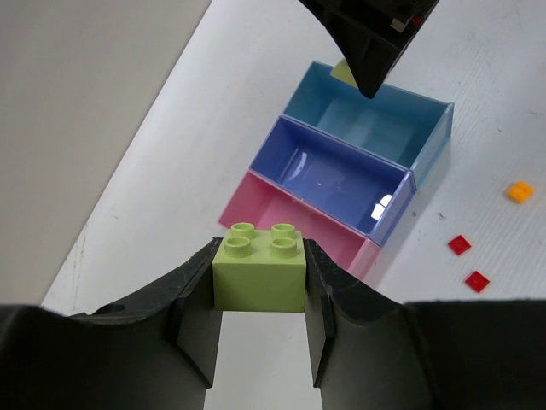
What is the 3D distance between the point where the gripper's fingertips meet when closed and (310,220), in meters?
0.276

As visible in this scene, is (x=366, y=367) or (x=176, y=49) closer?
(x=366, y=367)

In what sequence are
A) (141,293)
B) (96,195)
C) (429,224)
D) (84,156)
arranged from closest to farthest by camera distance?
(141,293) → (429,224) → (84,156) → (96,195)

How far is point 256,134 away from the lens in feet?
1.613

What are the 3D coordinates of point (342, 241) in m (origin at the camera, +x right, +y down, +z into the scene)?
(0.080, 0.037, 0.397)

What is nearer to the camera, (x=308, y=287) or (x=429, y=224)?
(x=308, y=287)

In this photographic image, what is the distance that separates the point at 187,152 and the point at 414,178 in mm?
359

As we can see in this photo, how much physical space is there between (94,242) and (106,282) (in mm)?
84

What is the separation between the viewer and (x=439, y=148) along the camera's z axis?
0.356 metres

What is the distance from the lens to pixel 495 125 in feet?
1.164

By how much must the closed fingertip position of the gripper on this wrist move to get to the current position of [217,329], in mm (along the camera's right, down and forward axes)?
(-15, 28, -27)

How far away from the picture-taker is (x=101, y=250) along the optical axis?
22.97 inches

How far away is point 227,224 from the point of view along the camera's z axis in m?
0.404

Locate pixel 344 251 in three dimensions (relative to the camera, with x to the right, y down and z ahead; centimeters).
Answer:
(8.1, 4.9, 39.4)

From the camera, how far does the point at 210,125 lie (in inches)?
21.09

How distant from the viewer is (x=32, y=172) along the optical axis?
20.17 inches

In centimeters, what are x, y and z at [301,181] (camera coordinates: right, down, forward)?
(3.4, -3.7, 43.7)

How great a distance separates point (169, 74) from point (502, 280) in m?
0.594

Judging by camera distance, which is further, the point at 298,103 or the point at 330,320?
the point at 298,103

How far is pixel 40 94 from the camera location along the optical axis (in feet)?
1.554

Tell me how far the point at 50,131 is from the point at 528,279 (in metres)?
0.643

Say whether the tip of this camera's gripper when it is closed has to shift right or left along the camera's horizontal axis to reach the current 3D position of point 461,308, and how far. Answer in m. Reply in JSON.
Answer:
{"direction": "right", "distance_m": 0.025}

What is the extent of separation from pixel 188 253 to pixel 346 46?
355 mm

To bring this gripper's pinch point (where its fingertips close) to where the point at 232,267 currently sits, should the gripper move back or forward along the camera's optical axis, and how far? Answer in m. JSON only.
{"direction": "back", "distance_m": 0.036}

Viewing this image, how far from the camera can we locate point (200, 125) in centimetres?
54.5

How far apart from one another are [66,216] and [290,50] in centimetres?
47.4

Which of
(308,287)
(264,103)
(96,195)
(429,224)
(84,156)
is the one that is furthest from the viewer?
(96,195)
